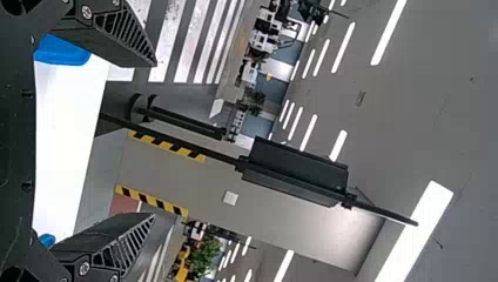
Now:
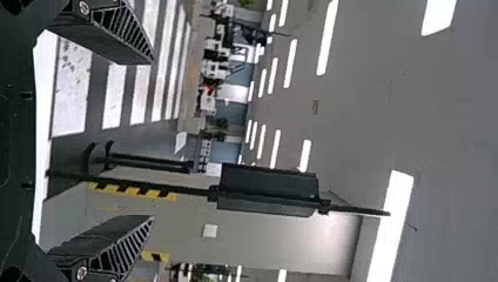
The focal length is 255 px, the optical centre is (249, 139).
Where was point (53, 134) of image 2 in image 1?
[105, 78]
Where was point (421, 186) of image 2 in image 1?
[458, 205]
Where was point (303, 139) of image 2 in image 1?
[340, 129]
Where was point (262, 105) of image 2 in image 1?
[304, 86]
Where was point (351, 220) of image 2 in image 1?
[373, 220]
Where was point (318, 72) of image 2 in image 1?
[373, 61]
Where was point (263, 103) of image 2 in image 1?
[305, 85]
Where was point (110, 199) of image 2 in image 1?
[145, 149]
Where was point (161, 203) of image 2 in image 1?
[190, 163]
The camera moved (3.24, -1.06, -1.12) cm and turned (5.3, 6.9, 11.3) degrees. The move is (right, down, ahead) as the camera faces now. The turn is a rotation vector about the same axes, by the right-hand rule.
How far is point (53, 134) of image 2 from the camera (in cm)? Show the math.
Same point in image 1: (105, 78)
Lens distortion: small
With the camera's turn undone = (105, 78) rotated by (-5.3, -6.9, -11.3) degrees = (56, 133)
Shift in x = 56 − 53 = 3 px, too small to triangulate
Depth by eye ≈ 164.9 cm
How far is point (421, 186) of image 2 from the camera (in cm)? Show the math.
Same point in image 1: (458, 205)
Lens distortion: small
With the camera's turn undone = (458, 205) rotated by (-5.3, -6.9, -11.3) degrees = (425, 187)
Shift in x = 425 − 421 = 4 px, too small to triangulate
Depth by eye ≈ 187.0 cm
